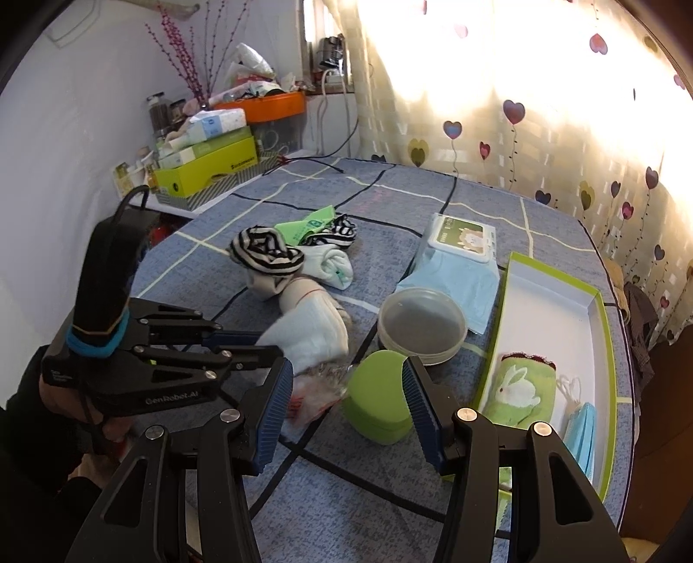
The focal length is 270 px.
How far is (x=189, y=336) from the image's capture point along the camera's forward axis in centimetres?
18.5

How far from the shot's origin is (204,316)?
28.2cm

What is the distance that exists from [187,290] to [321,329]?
24.0cm

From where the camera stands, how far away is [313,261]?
0.273 metres

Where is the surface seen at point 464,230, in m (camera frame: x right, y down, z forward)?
(0.132, -0.071, 0.268)

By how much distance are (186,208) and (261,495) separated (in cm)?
60.1

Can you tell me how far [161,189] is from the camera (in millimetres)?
561

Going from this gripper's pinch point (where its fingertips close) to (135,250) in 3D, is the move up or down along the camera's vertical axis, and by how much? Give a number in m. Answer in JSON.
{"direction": "up", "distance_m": 0.057}

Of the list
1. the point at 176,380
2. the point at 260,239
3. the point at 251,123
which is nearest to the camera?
the point at 176,380

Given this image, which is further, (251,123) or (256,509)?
(251,123)

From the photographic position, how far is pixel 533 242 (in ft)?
1.207

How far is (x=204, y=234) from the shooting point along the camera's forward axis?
0.421m

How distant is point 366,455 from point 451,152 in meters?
0.639

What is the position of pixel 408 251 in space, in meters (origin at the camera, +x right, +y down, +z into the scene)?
(0.085, -0.058, 0.351)

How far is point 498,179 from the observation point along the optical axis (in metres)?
0.579

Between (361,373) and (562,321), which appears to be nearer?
(361,373)

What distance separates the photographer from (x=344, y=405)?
0.568 feet

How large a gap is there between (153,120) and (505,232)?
1300 mm

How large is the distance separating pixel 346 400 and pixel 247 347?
81 millimetres

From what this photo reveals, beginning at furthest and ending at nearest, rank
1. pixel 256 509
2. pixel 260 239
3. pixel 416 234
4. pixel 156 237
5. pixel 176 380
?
pixel 156 237
pixel 416 234
pixel 260 239
pixel 256 509
pixel 176 380

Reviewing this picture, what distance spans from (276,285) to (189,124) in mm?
596

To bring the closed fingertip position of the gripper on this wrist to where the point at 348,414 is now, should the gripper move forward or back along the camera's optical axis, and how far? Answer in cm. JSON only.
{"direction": "forward", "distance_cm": 4.2}

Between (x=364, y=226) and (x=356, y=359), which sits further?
(x=364, y=226)

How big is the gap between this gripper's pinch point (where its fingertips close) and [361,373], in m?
0.041

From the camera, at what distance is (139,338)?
0.442 ft

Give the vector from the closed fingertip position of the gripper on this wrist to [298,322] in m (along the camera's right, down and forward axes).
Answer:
(-0.035, -0.016, 0.062)

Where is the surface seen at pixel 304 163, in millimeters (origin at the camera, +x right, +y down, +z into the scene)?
(-109, -346, 641)
